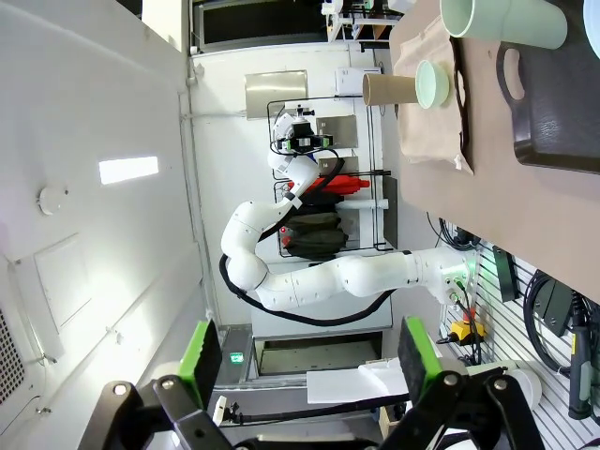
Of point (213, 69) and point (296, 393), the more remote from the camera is point (213, 69).
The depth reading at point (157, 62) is three hundred twelve centimetres.
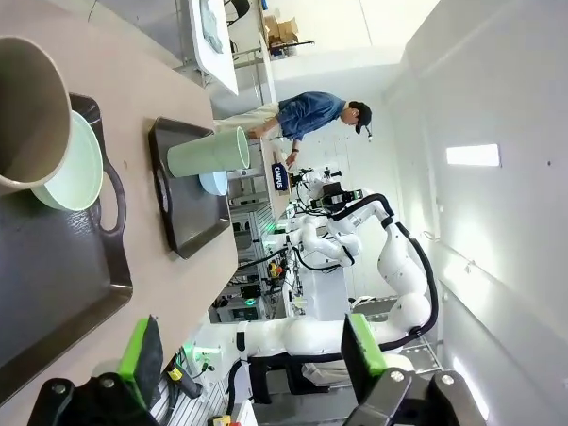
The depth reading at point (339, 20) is four hundred fifteen centimetres.
